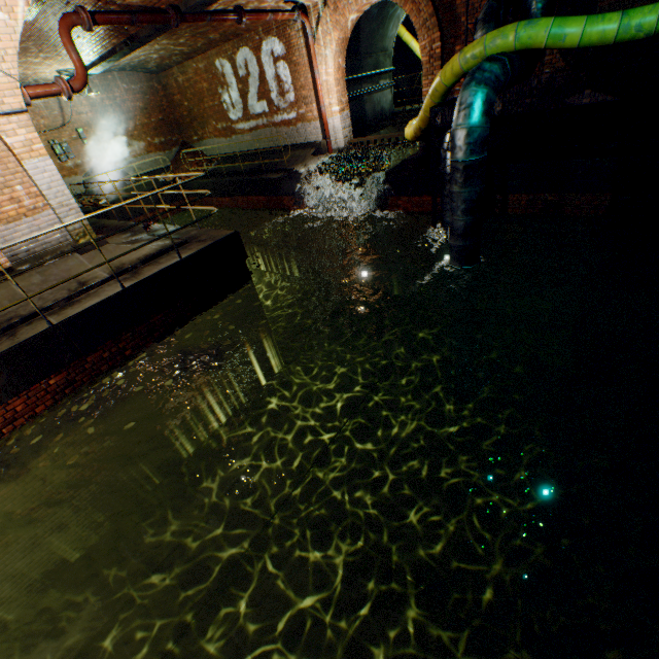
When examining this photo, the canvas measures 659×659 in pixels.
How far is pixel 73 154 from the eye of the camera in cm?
1435

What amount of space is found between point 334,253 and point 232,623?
431 inches

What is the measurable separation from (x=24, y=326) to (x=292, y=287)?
10140 millimetres

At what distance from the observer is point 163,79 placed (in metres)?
16.2

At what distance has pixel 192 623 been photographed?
6.13 m

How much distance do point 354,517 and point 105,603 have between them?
5030mm

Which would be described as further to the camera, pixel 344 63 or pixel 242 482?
pixel 344 63

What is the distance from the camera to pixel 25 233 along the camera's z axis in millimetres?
6547

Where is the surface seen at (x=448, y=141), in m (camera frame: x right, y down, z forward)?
(2.71, -4.29, 7.52)

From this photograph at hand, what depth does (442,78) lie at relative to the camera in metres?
6.80

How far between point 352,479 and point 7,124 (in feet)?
32.2

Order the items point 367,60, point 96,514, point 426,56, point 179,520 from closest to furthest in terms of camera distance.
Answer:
point 96,514
point 179,520
point 426,56
point 367,60

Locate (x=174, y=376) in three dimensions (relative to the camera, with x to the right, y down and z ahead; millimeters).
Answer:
(-3445, 1041, 7324)

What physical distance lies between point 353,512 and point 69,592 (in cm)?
568

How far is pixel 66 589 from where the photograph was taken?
6.35 m

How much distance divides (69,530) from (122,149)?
1648cm

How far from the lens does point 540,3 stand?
674 cm

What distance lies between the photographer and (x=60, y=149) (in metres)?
14.0

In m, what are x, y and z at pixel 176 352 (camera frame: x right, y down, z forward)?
(-3.36, 0.51, 7.23)

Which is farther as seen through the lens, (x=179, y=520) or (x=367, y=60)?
(x=367, y=60)

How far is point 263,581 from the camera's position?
6.51 m

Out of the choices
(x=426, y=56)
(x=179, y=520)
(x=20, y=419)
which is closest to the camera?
(x=20, y=419)
